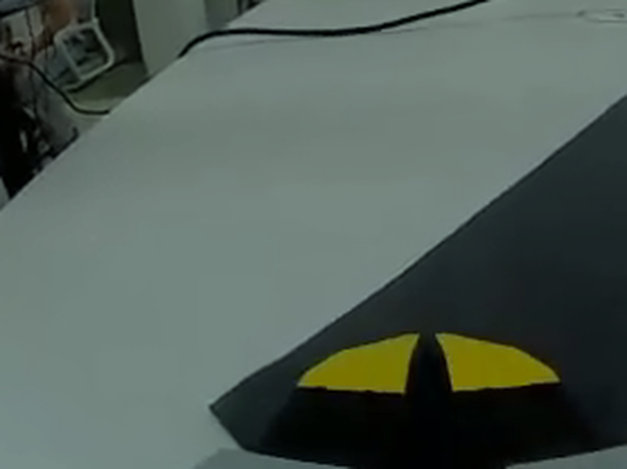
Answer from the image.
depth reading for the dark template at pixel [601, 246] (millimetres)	140
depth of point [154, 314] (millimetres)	160
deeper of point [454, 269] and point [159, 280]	point [159, 280]
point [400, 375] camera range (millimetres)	96
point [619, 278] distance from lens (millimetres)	127
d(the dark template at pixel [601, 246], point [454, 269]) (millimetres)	52
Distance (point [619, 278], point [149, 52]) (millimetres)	3512
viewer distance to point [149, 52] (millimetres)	3130
